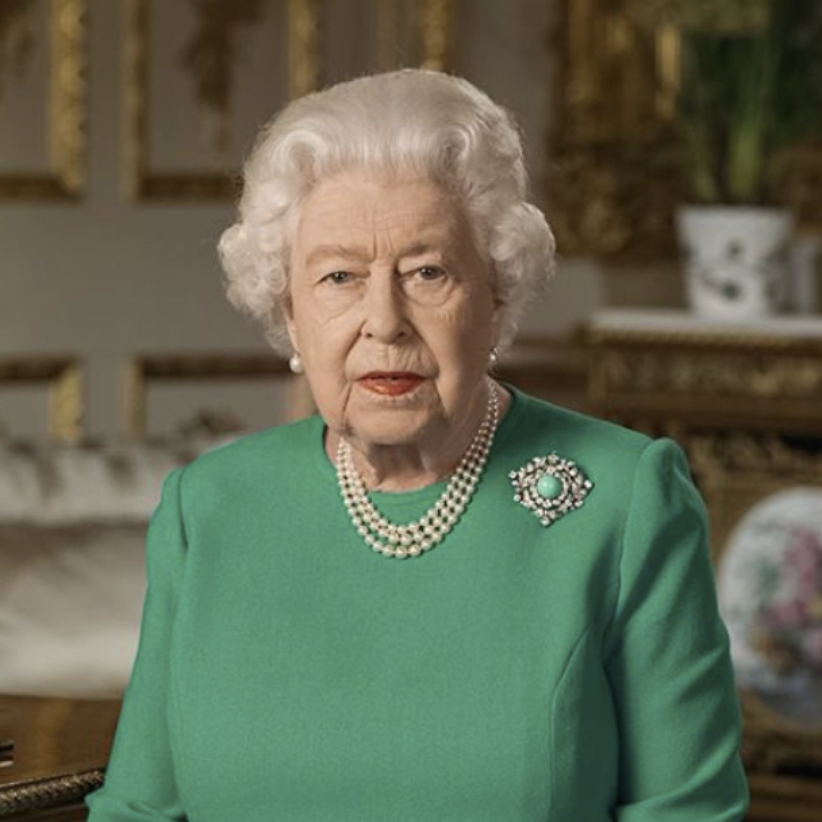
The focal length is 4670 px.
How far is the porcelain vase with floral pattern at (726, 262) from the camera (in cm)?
935.4
